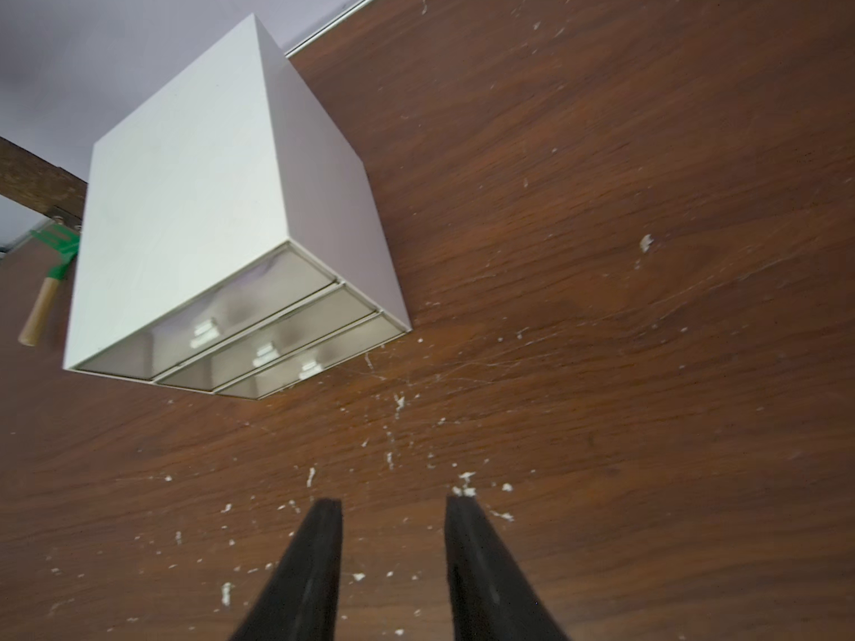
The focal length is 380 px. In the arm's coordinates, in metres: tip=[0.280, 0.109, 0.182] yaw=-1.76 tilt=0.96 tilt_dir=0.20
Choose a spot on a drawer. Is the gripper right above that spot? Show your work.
Drawer: at (334, 309)
Spot straight below the gripper: (509, 494)
Gap right in the image: about -0.076 m
Gap up in the image: about 0.097 m
Image right, in the arm's axes = (cos(yaw), sin(yaw)) = (cos(-1.76), sin(-1.76)) = (-0.188, -0.982)
Image up, in the arm's axes = (-sin(yaw), cos(yaw)) = (0.982, -0.188)
Move = gap right * image right + gap up * image up = -0.076 * (-0.188, -0.982) + 0.097 * (0.982, -0.188) = (0.110, 0.056) m
Goal = tip + move = (0.280, 0.109) + (0.110, 0.056) = (0.390, 0.165) m
Length of the move = sqrt(0.110^2 + 0.056^2) = 0.123 m
Lined up (within 0.02 m)? 0.123 >= 0.02, so no
